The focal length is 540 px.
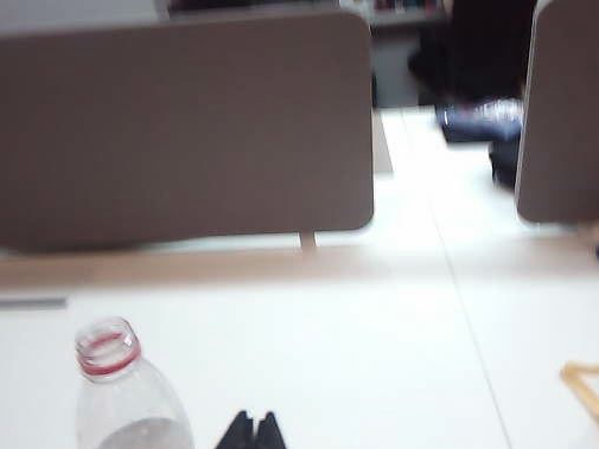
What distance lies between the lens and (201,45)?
2.200ft

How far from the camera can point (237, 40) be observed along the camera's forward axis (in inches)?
26.18

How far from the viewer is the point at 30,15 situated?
279.9 cm

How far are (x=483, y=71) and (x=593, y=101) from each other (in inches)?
99.55

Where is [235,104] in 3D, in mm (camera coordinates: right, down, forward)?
(-83, -156, 704)

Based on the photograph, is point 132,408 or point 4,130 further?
point 4,130

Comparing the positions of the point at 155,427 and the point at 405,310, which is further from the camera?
the point at 405,310

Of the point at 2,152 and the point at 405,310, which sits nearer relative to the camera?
the point at 405,310

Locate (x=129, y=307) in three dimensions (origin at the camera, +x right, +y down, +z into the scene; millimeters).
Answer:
(-222, 109, 712)

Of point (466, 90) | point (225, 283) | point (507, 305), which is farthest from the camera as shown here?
point (466, 90)

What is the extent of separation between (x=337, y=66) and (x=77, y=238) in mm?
469

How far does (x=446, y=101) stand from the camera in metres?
3.186

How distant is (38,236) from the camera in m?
0.832

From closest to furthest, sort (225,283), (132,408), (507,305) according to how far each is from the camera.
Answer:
(132,408) → (507,305) → (225,283)

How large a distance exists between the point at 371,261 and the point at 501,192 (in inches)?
12.46

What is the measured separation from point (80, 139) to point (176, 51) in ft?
0.619

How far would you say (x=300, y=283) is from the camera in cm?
72.7

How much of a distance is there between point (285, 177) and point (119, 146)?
0.230m

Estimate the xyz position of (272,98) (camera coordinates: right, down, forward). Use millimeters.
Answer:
(-35, -162, 698)

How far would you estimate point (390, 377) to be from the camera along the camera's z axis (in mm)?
554

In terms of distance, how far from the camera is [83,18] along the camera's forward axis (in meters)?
2.839

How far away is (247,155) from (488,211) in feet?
1.334

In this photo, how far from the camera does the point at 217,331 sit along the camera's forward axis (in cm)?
65.1
